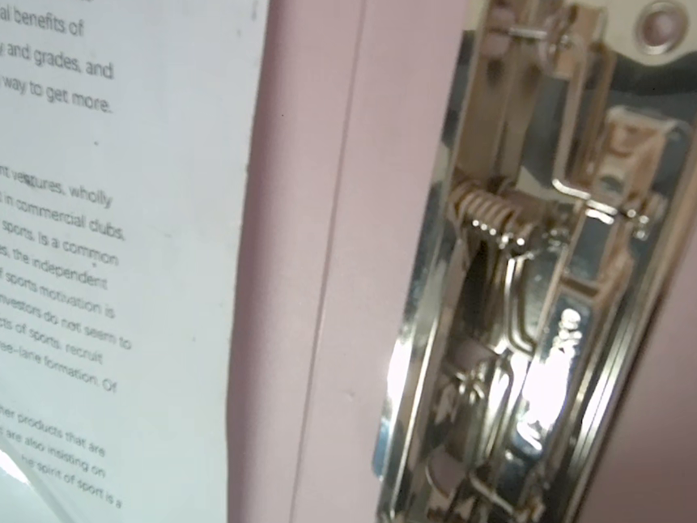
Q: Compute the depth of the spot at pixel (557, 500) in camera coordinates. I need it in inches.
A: 3.1 in.
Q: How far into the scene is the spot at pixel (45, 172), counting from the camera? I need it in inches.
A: 4.7 in.
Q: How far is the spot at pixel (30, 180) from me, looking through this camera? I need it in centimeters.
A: 12.1 cm.
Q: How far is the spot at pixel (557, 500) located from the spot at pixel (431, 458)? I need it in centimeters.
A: 2.0 cm.
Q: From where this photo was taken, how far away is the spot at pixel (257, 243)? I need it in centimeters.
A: 10.4 cm.
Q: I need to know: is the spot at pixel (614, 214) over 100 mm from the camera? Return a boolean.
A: False
